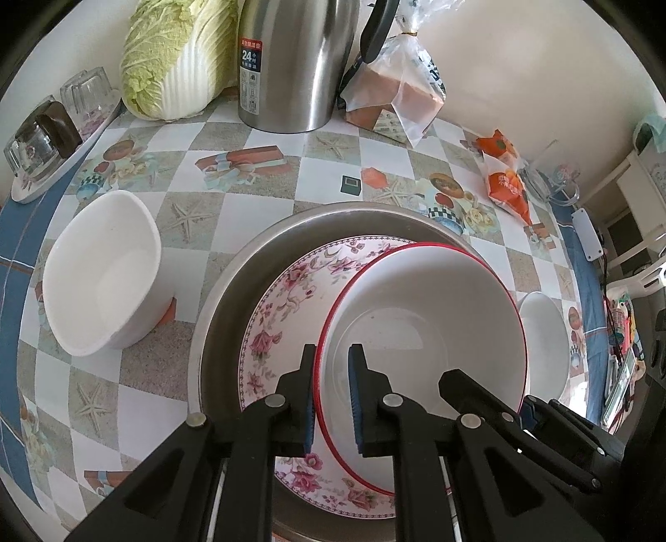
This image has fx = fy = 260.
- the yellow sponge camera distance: Not in frame.
- pixel of the large steel basin: x=225, y=292
- the red-rimmed white bowl camera depth: 0.152 metres.
- closest to lens, pixel x=187, y=182 or pixel x=266, y=321: Pixel x=266, y=321.
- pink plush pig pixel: No pink plush pig in view.
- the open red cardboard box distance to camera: Not visible.
- the floral plate depth: 0.153 metres.
- pixel of the bagged bread loaf: x=396, y=88
